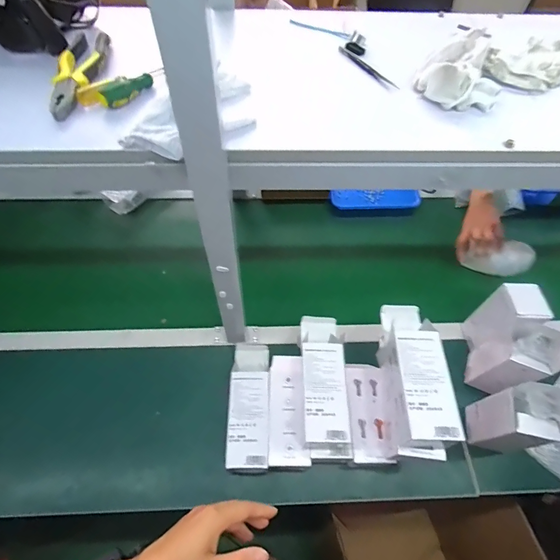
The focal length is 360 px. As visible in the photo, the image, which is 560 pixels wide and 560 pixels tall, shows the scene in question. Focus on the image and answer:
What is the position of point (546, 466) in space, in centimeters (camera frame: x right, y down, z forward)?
(48.4, 33.9, 64.6)

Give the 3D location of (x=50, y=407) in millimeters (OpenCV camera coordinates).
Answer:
(-493, 273, 765)

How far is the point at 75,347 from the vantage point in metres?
0.788

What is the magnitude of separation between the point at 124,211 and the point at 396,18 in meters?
0.746

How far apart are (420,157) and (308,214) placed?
2.074 ft

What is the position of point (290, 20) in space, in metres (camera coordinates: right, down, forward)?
(0.017, -0.437, 0.601)

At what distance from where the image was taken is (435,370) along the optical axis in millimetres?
538

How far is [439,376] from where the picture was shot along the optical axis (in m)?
0.533

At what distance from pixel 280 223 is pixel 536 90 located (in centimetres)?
69.2

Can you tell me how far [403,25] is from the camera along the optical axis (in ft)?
1.949

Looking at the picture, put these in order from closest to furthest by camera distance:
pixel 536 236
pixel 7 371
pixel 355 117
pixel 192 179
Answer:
pixel 192 179
pixel 355 117
pixel 7 371
pixel 536 236

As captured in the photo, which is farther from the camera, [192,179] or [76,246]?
[76,246]

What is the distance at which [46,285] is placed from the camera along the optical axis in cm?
103.5

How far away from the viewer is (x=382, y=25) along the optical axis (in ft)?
1.938

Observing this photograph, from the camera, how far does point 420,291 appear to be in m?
0.841

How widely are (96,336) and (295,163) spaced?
2.052ft

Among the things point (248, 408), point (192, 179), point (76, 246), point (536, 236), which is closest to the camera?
point (192, 179)

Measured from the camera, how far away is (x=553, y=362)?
23.55 inches

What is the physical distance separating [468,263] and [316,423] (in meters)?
0.540

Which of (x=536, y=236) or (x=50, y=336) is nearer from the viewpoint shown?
(x=50, y=336)

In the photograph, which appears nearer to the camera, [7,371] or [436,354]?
[436,354]

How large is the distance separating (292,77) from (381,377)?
0.530m

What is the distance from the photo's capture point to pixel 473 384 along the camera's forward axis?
2.337 ft
